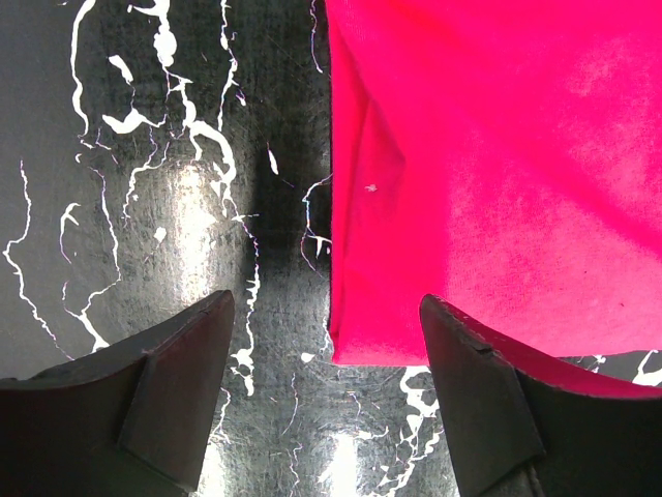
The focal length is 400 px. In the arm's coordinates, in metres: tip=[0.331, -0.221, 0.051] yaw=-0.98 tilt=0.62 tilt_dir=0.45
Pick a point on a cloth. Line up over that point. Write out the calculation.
Cloth: pixel (498, 124)
Spot straight below the gripper: (320, 271)
Gap right in the picture ≈ 0.072 m
Gap up in the picture ≈ 0.066 m
Picture right, in the arm's axes = (cos(yaw), sin(yaw)) = (cos(-0.98), sin(-0.98)) = (0.557, -0.830)
Picture up, in the arm's axes = (-sin(yaw), cos(yaw)) = (0.830, 0.557)
Move = gap right × picture right + gap up × picture up = 0.072 × (0.557, -0.830) + 0.066 × (0.830, 0.557) = (0.095, -0.023) m
Target = tip + move = (0.331, -0.221) + (0.095, -0.023) = (0.426, -0.244) m
Length of the move = √(0.095² + (-0.023)²) = 0.098 m
Already lined up (within 0.02 m)? 0.098 ≥ 0.02, so no
